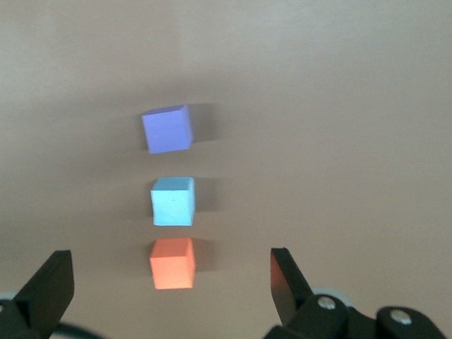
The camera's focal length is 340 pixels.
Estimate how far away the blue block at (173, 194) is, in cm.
56.0
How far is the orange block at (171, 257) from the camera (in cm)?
56.4
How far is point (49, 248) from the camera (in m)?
0.65
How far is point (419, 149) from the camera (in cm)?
52.4
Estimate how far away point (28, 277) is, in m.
0.67
